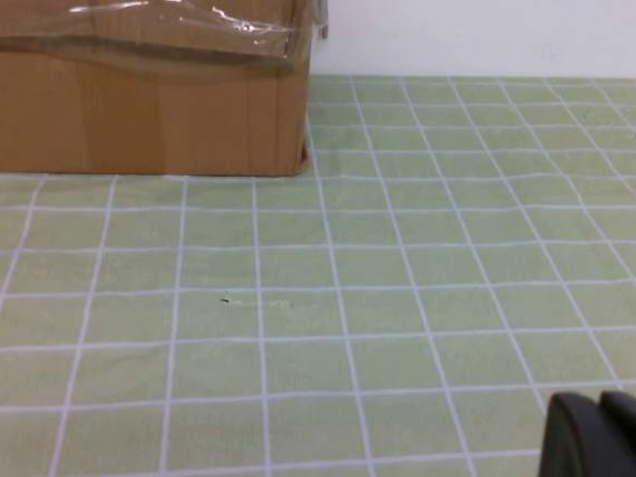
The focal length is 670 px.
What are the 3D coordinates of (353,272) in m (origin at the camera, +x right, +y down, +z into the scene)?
(0.023, 0.022, 0.426)

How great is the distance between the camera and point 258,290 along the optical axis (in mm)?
406

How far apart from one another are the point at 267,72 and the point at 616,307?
0.876 ft

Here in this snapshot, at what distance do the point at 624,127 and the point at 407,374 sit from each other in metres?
0.379

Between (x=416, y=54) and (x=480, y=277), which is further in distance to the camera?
(x=416, y=54)

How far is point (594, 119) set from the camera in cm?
61.7

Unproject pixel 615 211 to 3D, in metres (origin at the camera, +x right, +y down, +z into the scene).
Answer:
(0.223, -0.020, 0.503)

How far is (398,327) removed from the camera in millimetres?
390

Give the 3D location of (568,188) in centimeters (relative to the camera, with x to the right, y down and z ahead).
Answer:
(19.4, -3.9, 52.2)

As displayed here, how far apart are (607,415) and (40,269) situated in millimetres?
369

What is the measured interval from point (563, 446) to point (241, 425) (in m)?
0.246

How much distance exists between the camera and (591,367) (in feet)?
1.239

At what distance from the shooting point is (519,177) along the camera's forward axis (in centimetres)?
53.0

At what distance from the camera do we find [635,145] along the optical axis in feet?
1.921

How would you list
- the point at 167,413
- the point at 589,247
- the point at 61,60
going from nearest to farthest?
the point at 167,413, the point at 61,60, the point at 589,247

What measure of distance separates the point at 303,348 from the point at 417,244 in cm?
12.5

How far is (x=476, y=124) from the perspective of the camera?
0.593 meters

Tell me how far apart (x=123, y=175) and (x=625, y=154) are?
0.410m

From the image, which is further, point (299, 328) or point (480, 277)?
point (480, 277)

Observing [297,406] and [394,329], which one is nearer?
[297,406]

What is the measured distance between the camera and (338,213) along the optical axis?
1.552 feet

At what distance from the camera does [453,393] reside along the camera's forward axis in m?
0.355

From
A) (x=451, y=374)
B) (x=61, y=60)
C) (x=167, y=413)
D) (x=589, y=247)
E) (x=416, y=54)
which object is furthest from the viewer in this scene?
(x=416, y=54)
